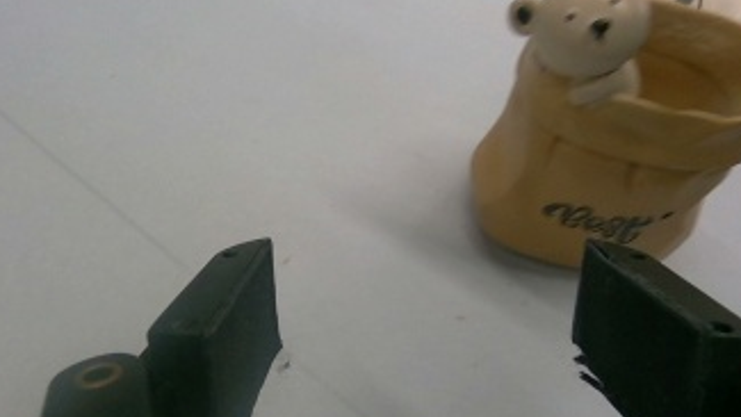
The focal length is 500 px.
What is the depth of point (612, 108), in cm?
13.6
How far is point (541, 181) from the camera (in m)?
0.164
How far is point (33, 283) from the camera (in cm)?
18.2
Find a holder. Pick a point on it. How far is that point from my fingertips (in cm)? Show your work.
Where the fingertips would meet: at (421, 283), depth ≈ 11.2 cm
Holder: at (619, 153), depth ≈ 14.4 cm
Ahead = object depth - fingertip depth = 14.4 - 11.2 = 3.2 cm
Right of the fingertips ≈ 6.1 cm
Down from the fingertips ≈ -3.6 cm
Distance = √(ahead² + right² + down²) = √(3.2² + 6.1² + (-3.6)²) = 7.8 cm
